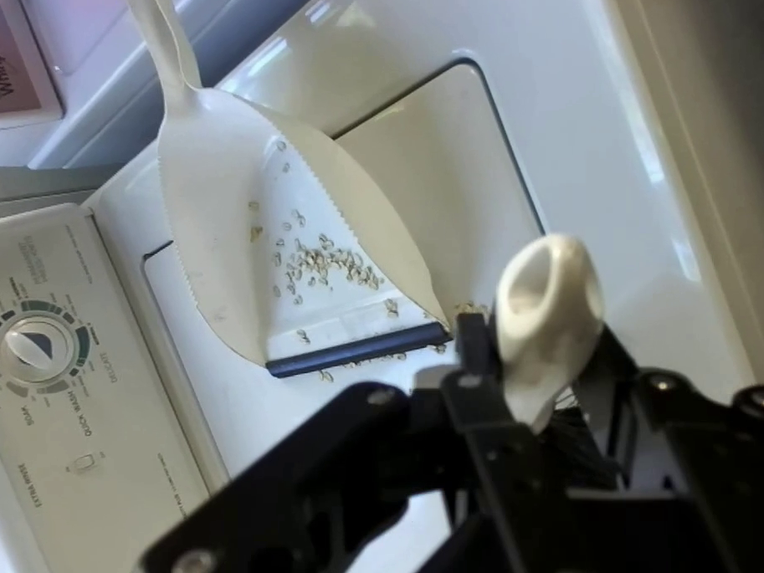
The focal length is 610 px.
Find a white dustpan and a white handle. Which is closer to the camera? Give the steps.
White dustpan: at (257, 172), depth ~ 48.7 cm
White handle: at (547, 306), depth ~ 14.5 cm
Comparison: 14.5 < 48.7
Closer to the camera: white handle
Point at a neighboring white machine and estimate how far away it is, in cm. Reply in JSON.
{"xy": [517, 101], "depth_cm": 35.1}
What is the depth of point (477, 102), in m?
0.37
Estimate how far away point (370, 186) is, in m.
0.41
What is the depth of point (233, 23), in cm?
54.0
